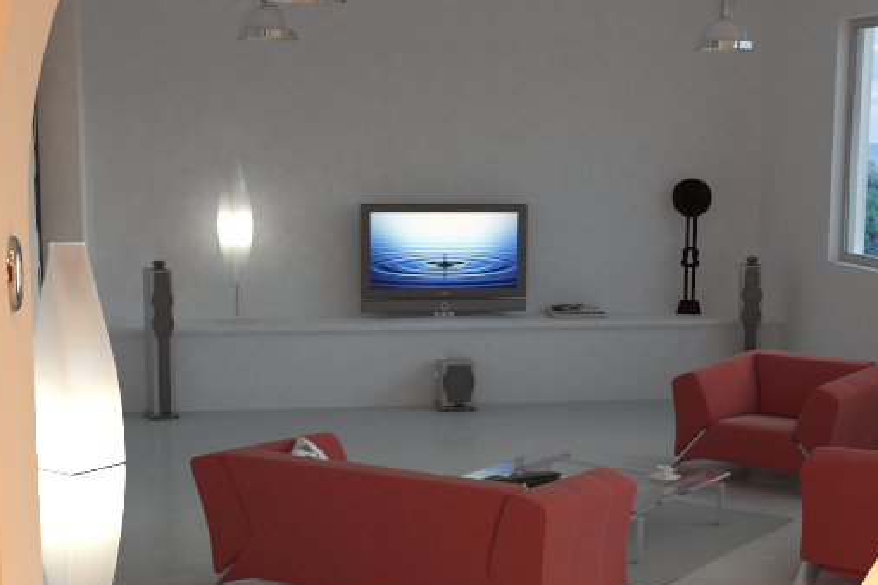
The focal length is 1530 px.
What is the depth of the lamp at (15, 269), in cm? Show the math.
Edge pixels: (14, 237), (16, 310)
Actual size ≈ 10.1 cm
Size in pixels = √((16 - 14)² + (310 - 237)²) = 73 px
Depth = focal length · actual size / size in pixels = 1530 · 10.1 / 73 = 211.7 cm
